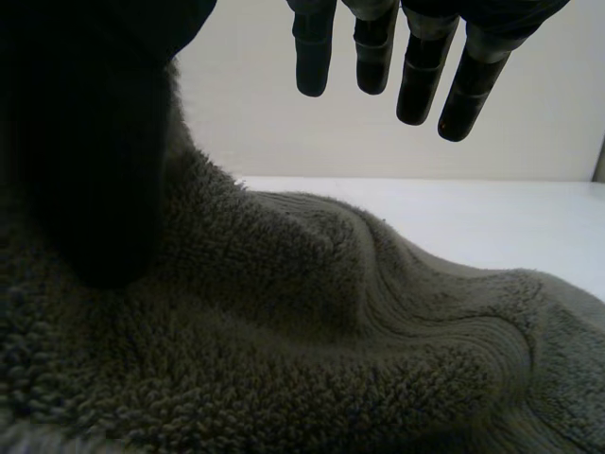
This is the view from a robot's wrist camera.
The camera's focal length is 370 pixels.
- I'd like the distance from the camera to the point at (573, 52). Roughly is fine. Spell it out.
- six hundred thirty-five millimetres
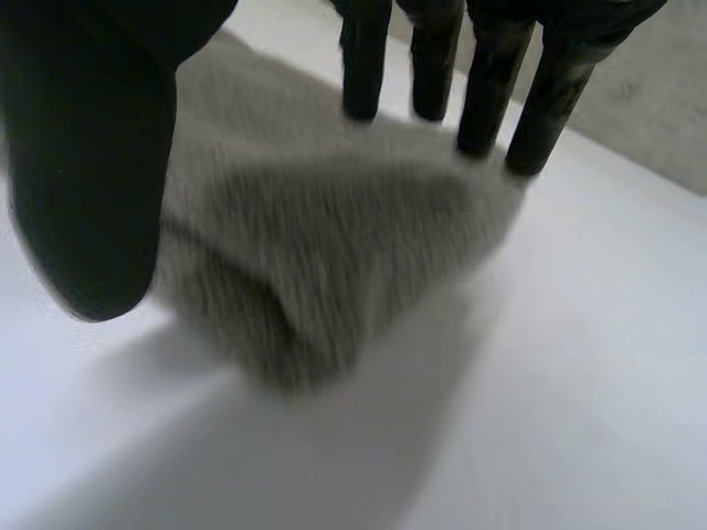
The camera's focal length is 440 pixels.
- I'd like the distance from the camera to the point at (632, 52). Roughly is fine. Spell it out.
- five hundred forty-seven millimetres
